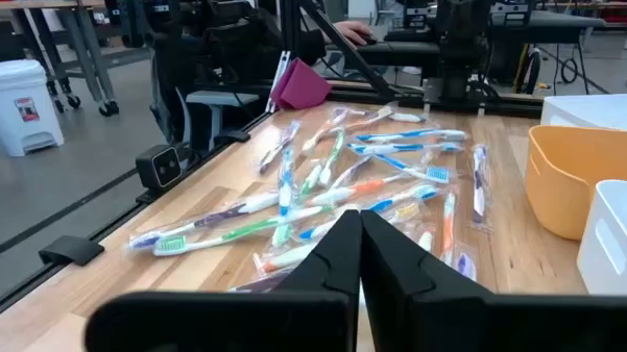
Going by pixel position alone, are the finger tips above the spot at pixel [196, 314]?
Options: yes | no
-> yes
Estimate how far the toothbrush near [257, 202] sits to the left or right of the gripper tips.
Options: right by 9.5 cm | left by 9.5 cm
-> left by 9.5 cm
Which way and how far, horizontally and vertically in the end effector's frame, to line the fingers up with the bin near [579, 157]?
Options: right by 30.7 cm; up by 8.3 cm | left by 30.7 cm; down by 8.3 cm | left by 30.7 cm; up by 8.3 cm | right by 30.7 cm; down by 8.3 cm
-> right by 30.7 cm; down by 8.3 cm
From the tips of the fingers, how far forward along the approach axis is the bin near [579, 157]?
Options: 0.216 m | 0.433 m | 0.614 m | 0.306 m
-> 0.306 m
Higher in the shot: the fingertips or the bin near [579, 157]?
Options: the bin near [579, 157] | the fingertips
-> the bin near [579, 157]
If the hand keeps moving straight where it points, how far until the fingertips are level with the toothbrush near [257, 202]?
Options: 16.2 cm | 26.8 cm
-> 26.8 cm
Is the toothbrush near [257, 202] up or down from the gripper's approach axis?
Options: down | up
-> down
